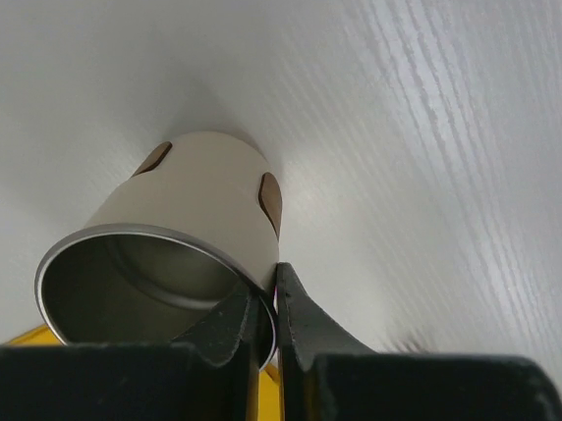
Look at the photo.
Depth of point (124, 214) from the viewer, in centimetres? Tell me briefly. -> The distance between the lens and point (124, 214) is 10.9 centimetres.
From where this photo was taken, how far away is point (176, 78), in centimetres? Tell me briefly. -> From where the picture was taken, point (176, 78) is about 16.5 centimetres away.
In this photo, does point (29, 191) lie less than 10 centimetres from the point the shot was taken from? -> no
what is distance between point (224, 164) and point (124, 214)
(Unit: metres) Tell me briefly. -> Taking depth into account, point (224, 164) and point (124, 214) are 0.049 metres apart.
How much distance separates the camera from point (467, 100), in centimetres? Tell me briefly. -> From where the picture was taken, point (467, 100) is about 16.6 centimetres away.
